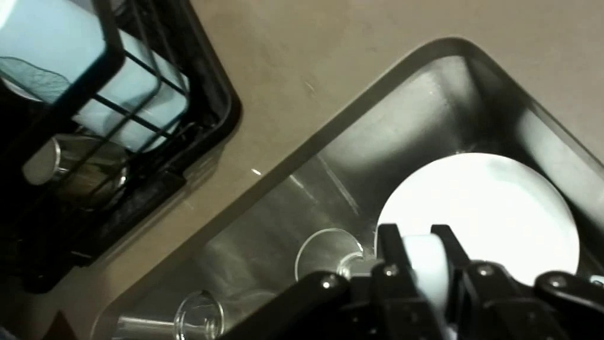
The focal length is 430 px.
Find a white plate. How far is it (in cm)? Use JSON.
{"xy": [483, 207], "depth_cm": 39.1}
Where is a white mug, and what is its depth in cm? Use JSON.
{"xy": [428, 266], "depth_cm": 14.2}
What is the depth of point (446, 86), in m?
0.340
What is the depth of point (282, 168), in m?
0.339
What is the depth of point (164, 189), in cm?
37.0
